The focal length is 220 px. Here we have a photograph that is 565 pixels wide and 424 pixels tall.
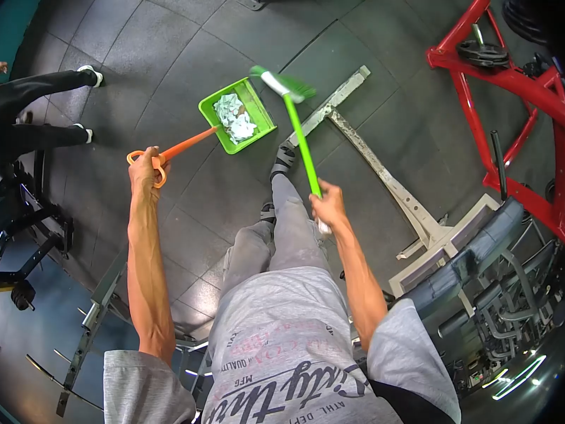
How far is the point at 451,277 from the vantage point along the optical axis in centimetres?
49.3

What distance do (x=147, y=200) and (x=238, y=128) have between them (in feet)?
2.717

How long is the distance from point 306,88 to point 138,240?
0.996 meters

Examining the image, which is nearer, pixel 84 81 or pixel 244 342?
pixel 244 342

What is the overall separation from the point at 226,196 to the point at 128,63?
1060 millimetres

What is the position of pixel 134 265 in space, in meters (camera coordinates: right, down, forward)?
(-0.246, 0.090, 0.295)

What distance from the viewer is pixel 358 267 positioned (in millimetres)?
418

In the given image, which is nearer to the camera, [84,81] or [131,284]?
[131,284]

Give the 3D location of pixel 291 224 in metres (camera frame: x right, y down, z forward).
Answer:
(0.030, 0.044, 0.755)

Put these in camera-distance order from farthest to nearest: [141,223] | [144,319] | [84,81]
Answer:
1. [84,81]
2. [141,223]
3. [144,319]

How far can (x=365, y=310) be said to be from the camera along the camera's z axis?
39.0 centimetres

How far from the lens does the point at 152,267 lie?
31.5 cm

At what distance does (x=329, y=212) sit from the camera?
46.1 cm

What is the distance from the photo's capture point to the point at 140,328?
26.5 centimetres

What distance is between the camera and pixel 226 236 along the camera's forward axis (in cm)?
145.4

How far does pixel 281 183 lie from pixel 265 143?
250mm

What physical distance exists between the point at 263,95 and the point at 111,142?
43.19 inches

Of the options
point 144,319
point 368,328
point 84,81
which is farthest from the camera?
point 84,81

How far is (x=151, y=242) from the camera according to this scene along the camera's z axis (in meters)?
0.325

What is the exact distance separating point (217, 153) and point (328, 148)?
23.84 inches

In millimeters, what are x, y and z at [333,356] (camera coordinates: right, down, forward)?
(72, 188, 236)

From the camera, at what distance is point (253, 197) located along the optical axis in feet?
4.347

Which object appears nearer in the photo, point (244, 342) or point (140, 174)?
point (244, 342)
